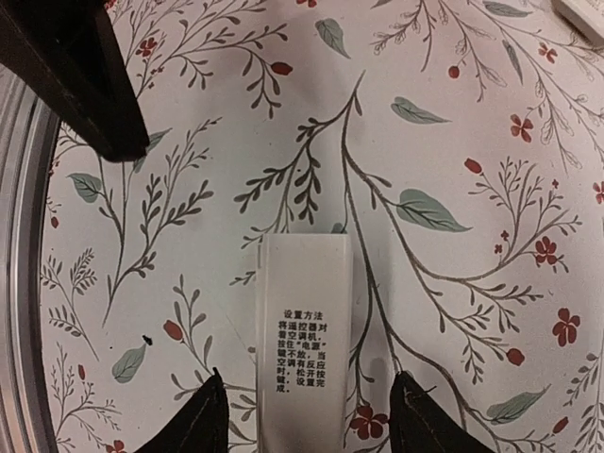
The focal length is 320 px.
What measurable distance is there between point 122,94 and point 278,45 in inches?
4.02

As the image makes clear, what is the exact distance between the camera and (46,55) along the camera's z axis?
0.048 metres

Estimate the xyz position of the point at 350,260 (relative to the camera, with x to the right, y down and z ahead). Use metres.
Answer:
(0.014, 0.011, 0.096)

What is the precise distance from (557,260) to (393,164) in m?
0.086

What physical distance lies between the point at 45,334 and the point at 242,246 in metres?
0.139

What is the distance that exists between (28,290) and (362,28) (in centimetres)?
25.2

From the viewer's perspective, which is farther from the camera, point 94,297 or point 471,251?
point 94,297

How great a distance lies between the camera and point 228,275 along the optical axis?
0.130 m

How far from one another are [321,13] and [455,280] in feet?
0.490

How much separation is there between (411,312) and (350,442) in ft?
0.195

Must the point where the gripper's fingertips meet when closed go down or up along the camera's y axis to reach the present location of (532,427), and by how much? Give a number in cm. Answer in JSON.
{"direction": "down", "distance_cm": 3.7}

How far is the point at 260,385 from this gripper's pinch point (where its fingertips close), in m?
0.015

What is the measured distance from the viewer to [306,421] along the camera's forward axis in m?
0.088

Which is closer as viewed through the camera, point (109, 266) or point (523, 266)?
point (523, 266)

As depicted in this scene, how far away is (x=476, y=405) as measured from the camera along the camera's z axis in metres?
0.105

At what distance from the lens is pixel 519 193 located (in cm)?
11.8

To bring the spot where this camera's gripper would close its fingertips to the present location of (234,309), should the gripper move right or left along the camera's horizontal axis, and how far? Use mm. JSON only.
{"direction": "left", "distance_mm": 30}

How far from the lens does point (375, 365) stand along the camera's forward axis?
0.377ft

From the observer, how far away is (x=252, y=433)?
0.380ft

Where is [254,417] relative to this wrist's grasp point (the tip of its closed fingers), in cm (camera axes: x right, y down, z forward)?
(-2.2, 2.9, 2.4)

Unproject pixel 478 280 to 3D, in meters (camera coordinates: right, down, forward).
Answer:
(0.070, 0.023, 0.115)

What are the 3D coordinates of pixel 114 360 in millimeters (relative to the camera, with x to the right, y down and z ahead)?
(-93, 68, 131)

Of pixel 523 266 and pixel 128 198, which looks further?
pixel 128 198

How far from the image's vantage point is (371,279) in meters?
0.121

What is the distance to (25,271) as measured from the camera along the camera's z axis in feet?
0.502
